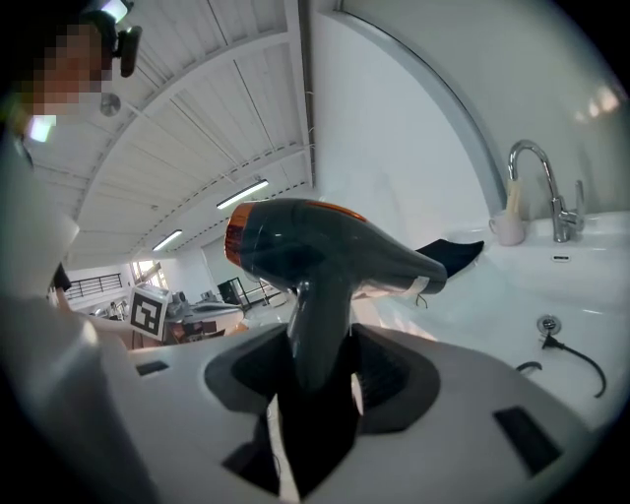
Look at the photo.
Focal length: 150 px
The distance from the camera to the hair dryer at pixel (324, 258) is 11 centimetres.
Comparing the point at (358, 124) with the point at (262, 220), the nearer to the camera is the point at (262, 220).
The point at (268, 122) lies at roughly 167 centimetres from the camera.
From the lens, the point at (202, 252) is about 391 centimetres away.
